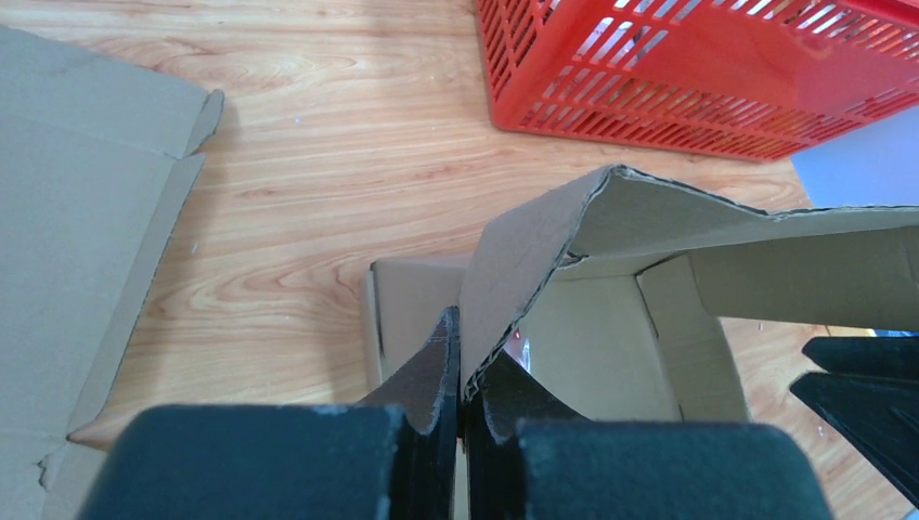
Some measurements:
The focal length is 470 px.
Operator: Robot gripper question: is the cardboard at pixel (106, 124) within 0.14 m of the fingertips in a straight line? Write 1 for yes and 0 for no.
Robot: 0
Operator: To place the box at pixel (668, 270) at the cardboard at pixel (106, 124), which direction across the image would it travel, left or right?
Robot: left
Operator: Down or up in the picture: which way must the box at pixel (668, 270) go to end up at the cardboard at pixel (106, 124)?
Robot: up
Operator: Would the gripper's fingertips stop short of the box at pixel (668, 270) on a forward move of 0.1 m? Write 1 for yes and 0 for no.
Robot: 1
